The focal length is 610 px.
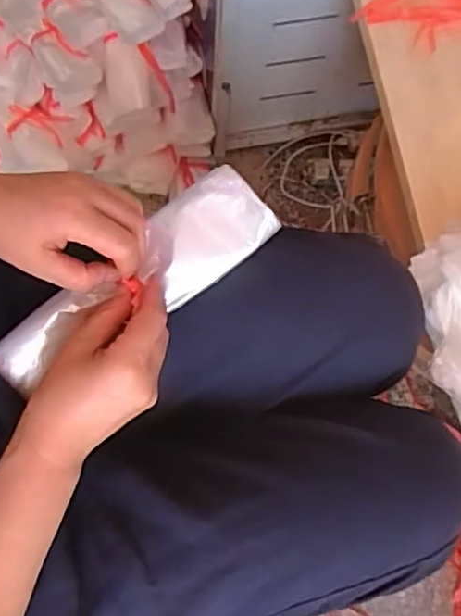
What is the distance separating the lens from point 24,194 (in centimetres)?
39.1

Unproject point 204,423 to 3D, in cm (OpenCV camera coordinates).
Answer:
(-2.2, 9.3, 48.8)

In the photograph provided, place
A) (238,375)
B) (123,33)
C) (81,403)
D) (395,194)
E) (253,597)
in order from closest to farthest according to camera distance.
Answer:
(81,403) < (253,597) < (238,375) < (395,194) < (123,33)

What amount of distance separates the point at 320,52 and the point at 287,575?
27.52 inches

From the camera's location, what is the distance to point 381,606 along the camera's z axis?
0.865 metres

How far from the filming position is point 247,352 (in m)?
0.469

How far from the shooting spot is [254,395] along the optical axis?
0.482m

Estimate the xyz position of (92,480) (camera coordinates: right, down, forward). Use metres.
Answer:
(-0.103, 0.128, 0.449)

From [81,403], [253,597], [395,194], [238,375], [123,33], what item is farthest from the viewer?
[123,33]

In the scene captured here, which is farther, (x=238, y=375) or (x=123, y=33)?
(x=123, y=33)

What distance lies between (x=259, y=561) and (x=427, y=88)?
49.7 cm

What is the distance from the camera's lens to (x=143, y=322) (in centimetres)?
39.1

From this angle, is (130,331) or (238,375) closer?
(130,331)

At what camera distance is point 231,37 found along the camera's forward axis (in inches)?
31.01

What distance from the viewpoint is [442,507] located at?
429mm

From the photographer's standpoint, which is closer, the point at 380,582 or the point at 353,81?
the point at 380,582

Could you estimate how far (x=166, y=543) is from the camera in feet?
1.380

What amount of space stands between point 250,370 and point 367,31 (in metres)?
0.419

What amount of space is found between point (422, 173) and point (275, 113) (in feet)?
1.399

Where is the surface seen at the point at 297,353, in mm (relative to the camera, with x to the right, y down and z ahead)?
(51, 35, 470)

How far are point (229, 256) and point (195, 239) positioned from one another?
0.028 metres

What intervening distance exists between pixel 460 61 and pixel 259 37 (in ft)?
0.891

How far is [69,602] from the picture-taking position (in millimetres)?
403
